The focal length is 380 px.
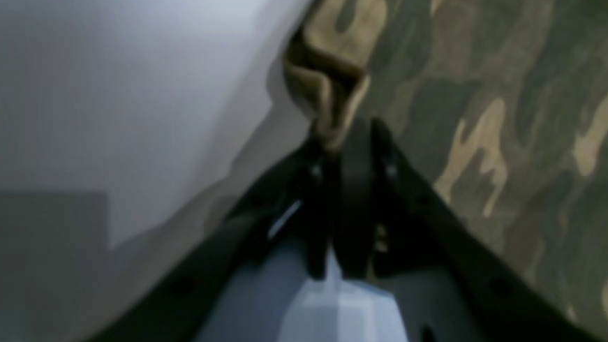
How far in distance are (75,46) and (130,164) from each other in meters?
0.035

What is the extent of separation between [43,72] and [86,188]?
0.032 m

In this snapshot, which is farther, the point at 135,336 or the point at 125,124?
the point at 125,124

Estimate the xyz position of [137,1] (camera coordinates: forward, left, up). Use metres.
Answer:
(0.109, 0.046, 0.047)

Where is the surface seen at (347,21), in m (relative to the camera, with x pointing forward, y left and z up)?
(0.115, -0.014, 0.046)

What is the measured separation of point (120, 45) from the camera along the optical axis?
4.27 inches

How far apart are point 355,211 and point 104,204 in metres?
0.067

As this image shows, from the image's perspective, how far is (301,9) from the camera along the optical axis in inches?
4.45

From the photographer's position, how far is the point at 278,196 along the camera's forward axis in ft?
0.284

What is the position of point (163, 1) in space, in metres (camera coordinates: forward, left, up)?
(0.110, 0.039, 0.048)

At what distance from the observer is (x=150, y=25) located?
10.9 centimetres

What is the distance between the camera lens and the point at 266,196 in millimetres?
87

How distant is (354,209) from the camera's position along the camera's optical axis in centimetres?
9.7

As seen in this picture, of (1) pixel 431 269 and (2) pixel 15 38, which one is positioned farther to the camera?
(2) pixel 15 38

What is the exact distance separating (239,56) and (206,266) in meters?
0.064

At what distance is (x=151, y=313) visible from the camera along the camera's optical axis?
0.061 meters

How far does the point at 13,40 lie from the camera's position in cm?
10.7

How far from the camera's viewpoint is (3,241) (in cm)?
10.6

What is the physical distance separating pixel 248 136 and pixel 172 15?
0.131 ft

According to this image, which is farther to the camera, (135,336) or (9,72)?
(9,72)

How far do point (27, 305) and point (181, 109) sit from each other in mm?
64
